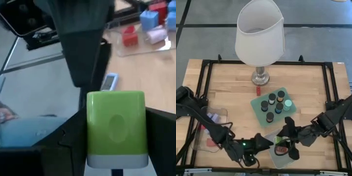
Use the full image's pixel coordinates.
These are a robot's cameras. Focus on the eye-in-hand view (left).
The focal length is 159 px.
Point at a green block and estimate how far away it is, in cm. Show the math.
Location: (116, 128)
Edges: (87, 130), (146, 130)
Apparent size = 146 - 87 = 59 px
True size: about 3.1 cm
Depth = focal length * true size / apparent size = 159 * 3.1 / 59 = 8.4 cm
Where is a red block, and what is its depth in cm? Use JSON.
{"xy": [129, 36], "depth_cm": 47.9}
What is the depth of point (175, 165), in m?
0.062
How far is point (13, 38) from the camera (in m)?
2.739
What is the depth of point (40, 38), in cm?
66.4
